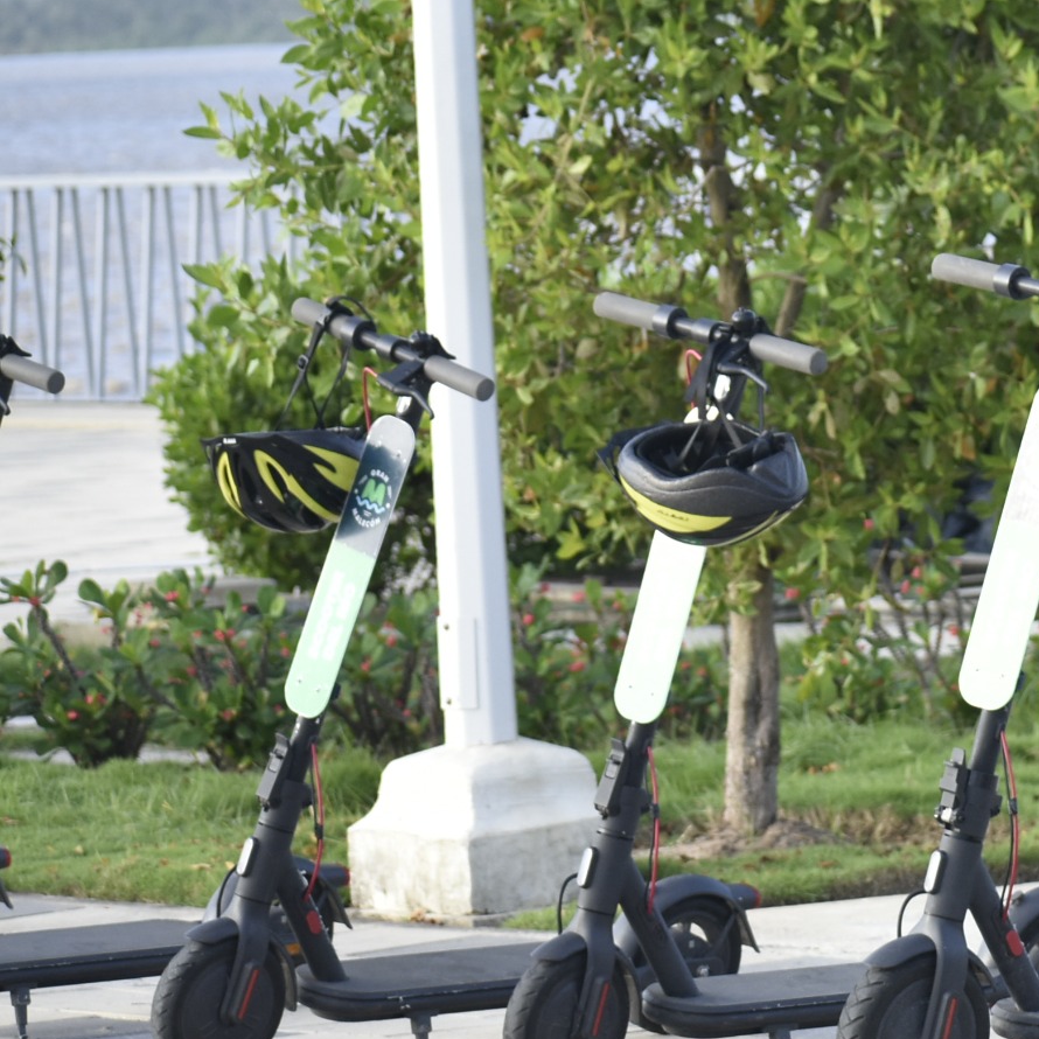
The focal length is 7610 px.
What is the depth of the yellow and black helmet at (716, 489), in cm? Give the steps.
Edge pixels: (617, 478), (808, 478)
Physical size ≈ 35.7 cm
Size in the image = 808 - 617 = 191 px
Distance = focal length × physical size / size in the image = 7610 × 35.7 / 191 = 1422.4 cm
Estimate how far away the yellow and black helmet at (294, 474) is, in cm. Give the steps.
Edge pixels: (205, 449), (365, 440)
Physical size ≈ 32.0 cm
Size in the image = √((365 - 205)² + (449 - 440)²) = 160 px
Distance = focal length × physical size / size in the image = 7610 × 32.0 / 160 = 1522.0 cm
